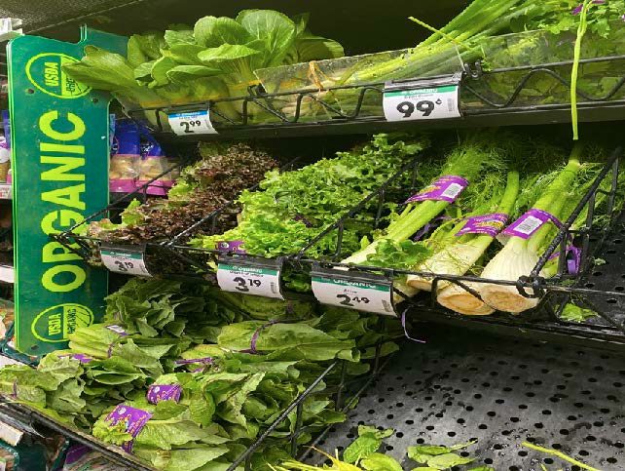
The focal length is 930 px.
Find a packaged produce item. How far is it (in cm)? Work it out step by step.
Location: (125, 157)
Edges: (121, 192), (128, 120)
Apparent size = √((128 − 121)² + (192 − 120)²) = 72 px
Real size ≈ 12.9 cm
Depth = focal length × real size ÷ apparent size = 930 × 12.9 ÷ 72 = 166.6 cm
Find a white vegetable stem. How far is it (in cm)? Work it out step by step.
Location: (530, 247)
Edges: (495, 307), (580, 145)
Apparent size = √((580 − 495)² + (307 − 145)²) = 183 px
Real size ≈ 21.3 cm
Depth = focal length × real size ÷ apparent size = 930 × 21.3 ÷ 183 = 108.2 cm
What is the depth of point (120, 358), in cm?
132.8
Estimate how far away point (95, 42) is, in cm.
158.2
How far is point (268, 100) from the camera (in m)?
1.320
